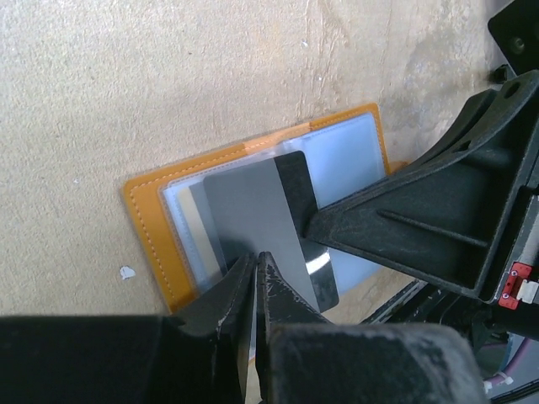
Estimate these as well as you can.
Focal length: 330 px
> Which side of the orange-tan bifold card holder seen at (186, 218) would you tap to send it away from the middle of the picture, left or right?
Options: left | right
right
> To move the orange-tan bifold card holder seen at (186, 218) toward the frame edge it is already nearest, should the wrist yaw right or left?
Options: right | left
right
